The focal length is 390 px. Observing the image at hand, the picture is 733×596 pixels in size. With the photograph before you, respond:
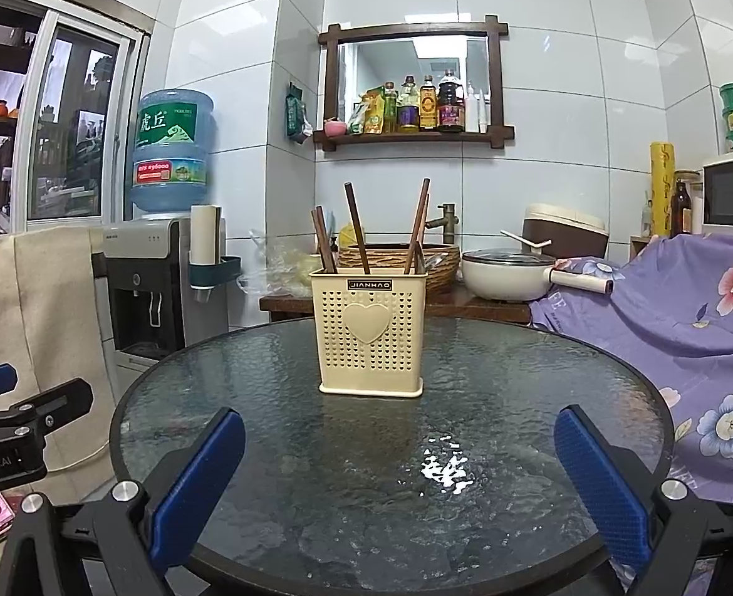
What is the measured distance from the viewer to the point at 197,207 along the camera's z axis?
986mm

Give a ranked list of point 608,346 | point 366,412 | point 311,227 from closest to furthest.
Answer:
point 366,412 < point 608,346 < point 311,227

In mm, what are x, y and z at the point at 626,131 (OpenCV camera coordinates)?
(1027, -672, 1181)

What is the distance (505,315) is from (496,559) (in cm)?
84.5

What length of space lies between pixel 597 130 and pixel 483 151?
0.489 m

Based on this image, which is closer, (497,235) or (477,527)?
(477,527)

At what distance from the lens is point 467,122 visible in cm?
127.3

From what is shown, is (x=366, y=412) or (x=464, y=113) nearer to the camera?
(x=366, y=412)

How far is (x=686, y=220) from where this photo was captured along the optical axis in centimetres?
90.2

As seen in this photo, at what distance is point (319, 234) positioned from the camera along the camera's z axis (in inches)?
20.33

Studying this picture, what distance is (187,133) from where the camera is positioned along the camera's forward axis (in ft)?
3.309

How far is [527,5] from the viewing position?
1171mm

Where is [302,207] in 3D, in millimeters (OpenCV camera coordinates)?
(-251, -347, 1449)

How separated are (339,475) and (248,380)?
26.8 cm

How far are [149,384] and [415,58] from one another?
1489 millimetres

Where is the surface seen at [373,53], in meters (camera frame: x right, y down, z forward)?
(0.008, -1.026, 1.389)

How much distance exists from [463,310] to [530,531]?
80.8cm

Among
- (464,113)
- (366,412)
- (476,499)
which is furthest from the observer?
(464,113)

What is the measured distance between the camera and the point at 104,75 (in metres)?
0.953

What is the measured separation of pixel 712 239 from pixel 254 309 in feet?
4.727

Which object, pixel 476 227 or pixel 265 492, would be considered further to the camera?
pixel 476 227

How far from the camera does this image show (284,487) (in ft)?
0.991

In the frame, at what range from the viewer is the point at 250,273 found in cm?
117.7
